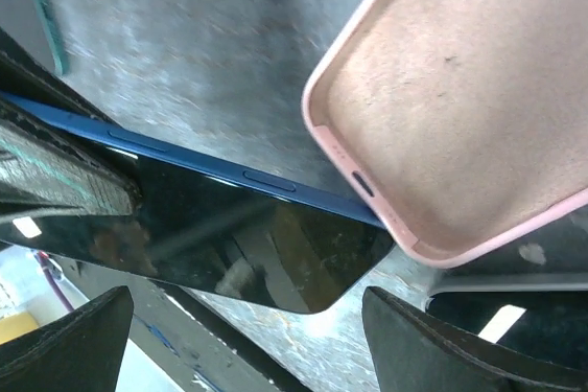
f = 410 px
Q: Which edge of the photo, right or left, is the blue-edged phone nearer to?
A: left
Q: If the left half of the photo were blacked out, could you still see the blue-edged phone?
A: no
